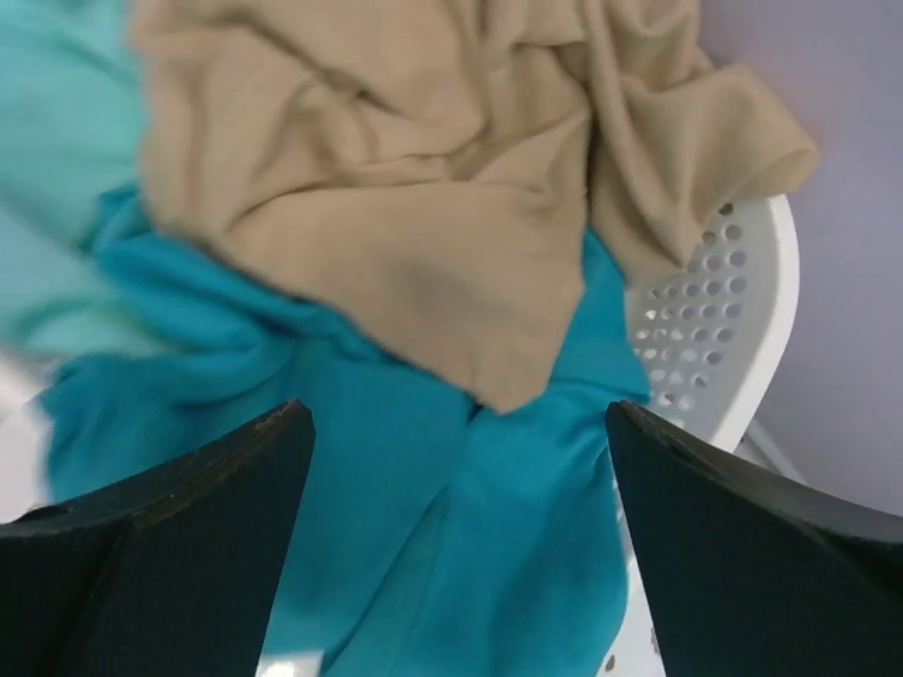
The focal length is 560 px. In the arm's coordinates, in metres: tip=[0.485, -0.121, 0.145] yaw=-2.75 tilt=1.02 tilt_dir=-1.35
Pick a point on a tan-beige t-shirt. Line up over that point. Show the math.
Tan-beige t-shirt: at (411, 185)
Spot straight below the gripper: (419, 414)
Error right in the picture ≈ -0.006 m
Error up in the picture ≈ 0.080 m
Picture right, in the arm's axes = (cos(yaw), sin(yaw)) = (cos(-2.75), sin(-2.75)) = (-0.924, -0.382)
Picture up, in the arm's axes = (-sin(yaw), cos(yaw)) = (0.382, -0.924)
Move = error right × picture right + error up × picture up = -0.006 × (-0.924, -0.382) + 0.080 × (0.382, -0.924) = (0.036, -0.072) m
Target = tip + move = (0.485, -0.121) + (0.036, -0.072) = (0.521, -0.193) m
Length of the move = √(0.036² + (-0.072)²) = 0.080 m
Already lined up (within 0.02 m)? 0.080 ≥ 0.02, so no
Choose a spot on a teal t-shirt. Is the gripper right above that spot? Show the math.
Teal t-shirt: at (425, 481)
Spot straight below the gripper: (419, 414)
Error right in the picture ≈ 0.001 m
Error up in the picture ≈ -0.023 m
Picture right, in the arm's axes = (cos(yaw), sin(yaw)) = (cos(-2.75), sin(-2.75)) = (-0.924, -0.382)
Picture up, in the arm's axes = (-sin(yaw), cos(yaw)) = (0.382, -0.924)
Move = error right × picture right + error up × picture up = 0.001 × (-0.924, -0.382) + (-0.023) × (0.382, -0.924) = (-0.010, 0.021) m
Target = tip + move = (0.485, -0.121) + (-0.010, 0.021) = (0.475, -0.100) m
Length of the move = √((-0.010)² + 0.021²) = 0.023 m
Lined up (within 0.02 m)? 0.023 ≥ 0.02, so no
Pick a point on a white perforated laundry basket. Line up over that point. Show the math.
White perforated laundry basket: at (720, 325)
Spot straight below the gripper: (419, 414)
Error right in the picture ≈ 0.136 m
Error up in the picture ≈ 0.039 m
Picture right, in the arm's axes = (cos(yaw), sin(yaw)) = (cos(-2.75), sin(-2.75)) = (-0.924, -0.382)
Picture up, in the arm's axes = (-sin(yaw), cos(yaw)) = (0.382, -0.924)
Move = error right × picture right + error up × picture up = 0.136 × (-0.924, -0.382) + 0.039 × (0.382, -0.924) = (-0.111, -0.088) m
Target = tip + move = (0.485, -0.121) + (-0.111, -0.088) = (0.374, -0.209) m
Length of the move = √((-0.111)² + (-0.088)²) = 0.142 m
Already lined up (within 0.02 m)? 0.142 ≥ 0.02, so no
